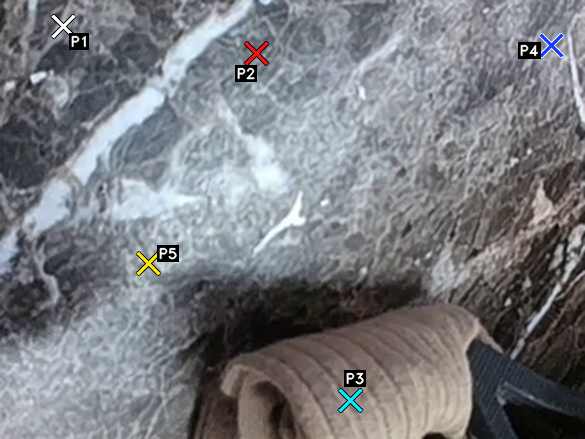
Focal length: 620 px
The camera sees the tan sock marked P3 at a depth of 0.133 meters.
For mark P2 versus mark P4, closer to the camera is mark P2.
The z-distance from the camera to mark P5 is 0.131 meters.
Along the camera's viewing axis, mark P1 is 0.107 meters out.
